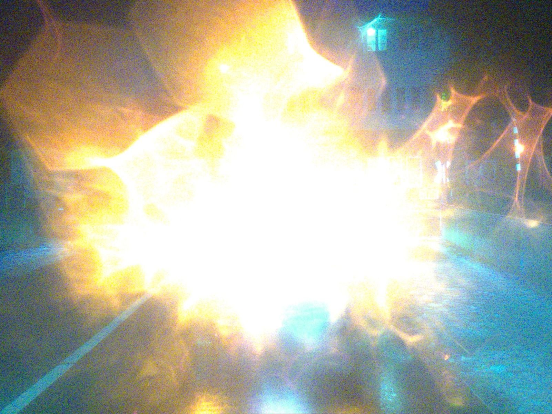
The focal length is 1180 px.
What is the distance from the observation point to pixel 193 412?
803cm

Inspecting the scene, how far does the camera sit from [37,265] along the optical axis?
22.7 m

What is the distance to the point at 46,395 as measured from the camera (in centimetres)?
876

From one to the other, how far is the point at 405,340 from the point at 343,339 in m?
1.29

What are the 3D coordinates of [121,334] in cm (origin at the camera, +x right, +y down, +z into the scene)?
(-161, 132, 1230)

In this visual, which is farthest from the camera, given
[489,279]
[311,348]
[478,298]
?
[489,279]

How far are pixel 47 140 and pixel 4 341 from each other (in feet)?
172

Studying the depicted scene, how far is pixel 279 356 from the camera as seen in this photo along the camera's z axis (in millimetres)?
10476

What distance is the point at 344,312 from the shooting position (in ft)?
34.5

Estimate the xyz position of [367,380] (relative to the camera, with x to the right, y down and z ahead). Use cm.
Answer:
(82, 154, 1052)

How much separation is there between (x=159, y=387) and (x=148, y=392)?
124 mm

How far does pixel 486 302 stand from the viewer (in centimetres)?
1439

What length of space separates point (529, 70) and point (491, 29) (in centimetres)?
117

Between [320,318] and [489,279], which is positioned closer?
[320,318]

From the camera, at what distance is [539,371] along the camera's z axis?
9.21m

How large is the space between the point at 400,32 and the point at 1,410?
54.0m

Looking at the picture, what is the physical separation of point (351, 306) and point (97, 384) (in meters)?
2.59

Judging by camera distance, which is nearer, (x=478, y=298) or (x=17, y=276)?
(x=478, y=298)

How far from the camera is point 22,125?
7796cm

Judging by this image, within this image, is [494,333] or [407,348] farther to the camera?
[494,333]

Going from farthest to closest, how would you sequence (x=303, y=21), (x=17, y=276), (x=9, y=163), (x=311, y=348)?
1. (x=9, y=163)
2. (x=303, y=21)
3. (x=17, y=276)
4. (x=311, y=348)

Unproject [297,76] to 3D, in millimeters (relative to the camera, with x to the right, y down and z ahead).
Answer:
(1101, -6760, 61628)

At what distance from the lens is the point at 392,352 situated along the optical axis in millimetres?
10620
